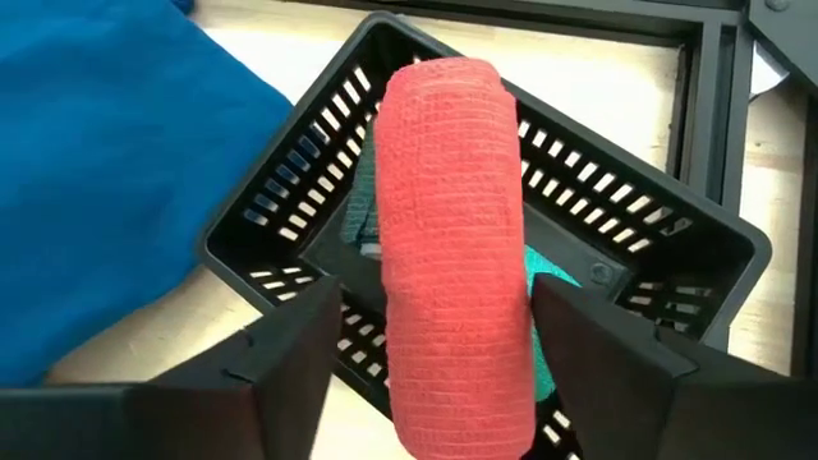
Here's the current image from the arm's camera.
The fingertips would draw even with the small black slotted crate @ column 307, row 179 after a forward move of 71 mm.
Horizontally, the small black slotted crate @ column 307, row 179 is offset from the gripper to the left.
